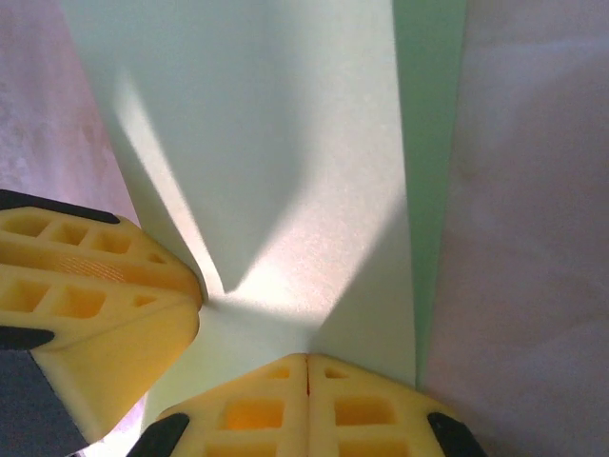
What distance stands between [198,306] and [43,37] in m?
0.134

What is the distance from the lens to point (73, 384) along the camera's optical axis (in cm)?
8.3

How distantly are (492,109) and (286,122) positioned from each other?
0.038m

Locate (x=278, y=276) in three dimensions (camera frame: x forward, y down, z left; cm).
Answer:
(8.9, 1.0, 0.6)

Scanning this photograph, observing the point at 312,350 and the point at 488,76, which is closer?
the point at 488,76

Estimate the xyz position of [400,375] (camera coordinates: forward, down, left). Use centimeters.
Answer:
(7.6, 2.9, -1.9)

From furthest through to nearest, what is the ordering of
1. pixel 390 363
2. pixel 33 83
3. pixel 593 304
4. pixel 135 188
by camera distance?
pixel 33 83 > pixel 135 188 > pixel 390 363 > pixel 593 304

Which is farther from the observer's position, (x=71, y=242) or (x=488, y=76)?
(x=71, y=242)

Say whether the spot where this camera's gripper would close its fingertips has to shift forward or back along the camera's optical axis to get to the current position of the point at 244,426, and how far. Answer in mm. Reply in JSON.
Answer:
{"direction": "back", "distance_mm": 21}

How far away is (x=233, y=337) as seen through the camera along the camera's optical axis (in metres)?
0.110

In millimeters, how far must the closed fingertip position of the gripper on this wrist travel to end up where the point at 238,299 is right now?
27

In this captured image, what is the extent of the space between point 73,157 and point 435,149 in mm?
162

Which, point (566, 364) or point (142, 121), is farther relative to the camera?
point (142, 121)

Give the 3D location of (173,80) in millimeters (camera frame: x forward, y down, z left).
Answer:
(97, -40, 34)

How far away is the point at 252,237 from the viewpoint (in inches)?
3.62

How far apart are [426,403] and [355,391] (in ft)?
0.043

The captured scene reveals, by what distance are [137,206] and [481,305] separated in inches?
4.44

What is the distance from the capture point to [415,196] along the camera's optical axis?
64mm

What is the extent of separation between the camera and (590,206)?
4.9cm

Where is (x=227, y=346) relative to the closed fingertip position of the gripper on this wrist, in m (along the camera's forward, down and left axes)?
(0.021, -0.001, 0.024)

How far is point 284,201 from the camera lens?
0.268ft

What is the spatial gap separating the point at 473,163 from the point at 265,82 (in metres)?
0.044

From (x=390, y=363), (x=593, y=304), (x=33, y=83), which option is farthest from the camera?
(x=33, y=83)

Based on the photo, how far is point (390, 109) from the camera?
0.062 m

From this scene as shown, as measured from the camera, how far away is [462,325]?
6.5 centimetres

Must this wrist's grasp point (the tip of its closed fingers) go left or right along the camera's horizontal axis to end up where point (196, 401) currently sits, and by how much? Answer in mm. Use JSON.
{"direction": "left", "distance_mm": 20}

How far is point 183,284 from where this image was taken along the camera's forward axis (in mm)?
111
